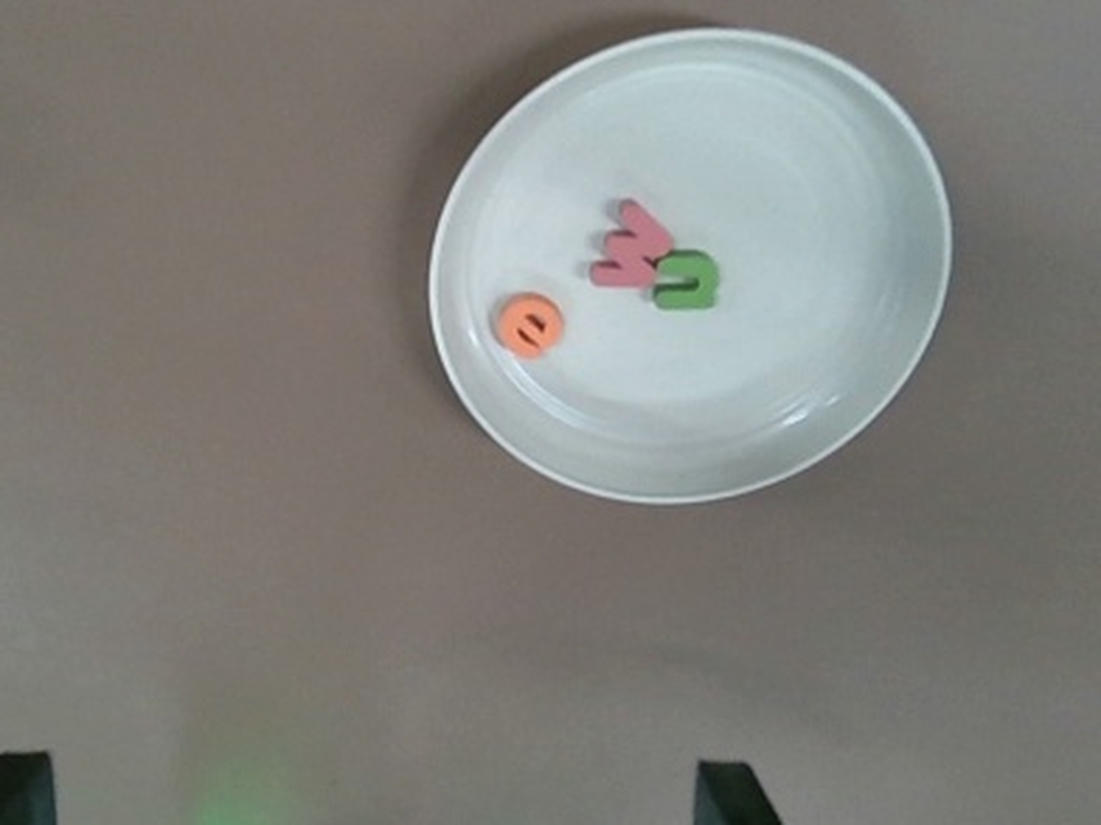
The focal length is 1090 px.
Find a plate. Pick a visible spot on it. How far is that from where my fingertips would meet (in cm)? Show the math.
Where the fingertips would meet: pixel (384, 784), depth ~ 16.4 cm
Plate: pixel (765, 152), depth ~ 40.7 cm
Forward = object depth - fingertip depth = 40.7 - 16.4 = 24.3 cm
Right of the fingertips ~ 12.7 cm
Down from the fingertips ~ -14.8 cm
Straight-line distance = sqrt(forward**2 + right**2 + down**2) = sqrt(24.3**2 + 12.7**2 + (-14.8)**2) = 31.2 cm
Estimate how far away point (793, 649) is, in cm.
53.9
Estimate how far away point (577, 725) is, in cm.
56.9
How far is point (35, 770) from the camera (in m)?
0.143
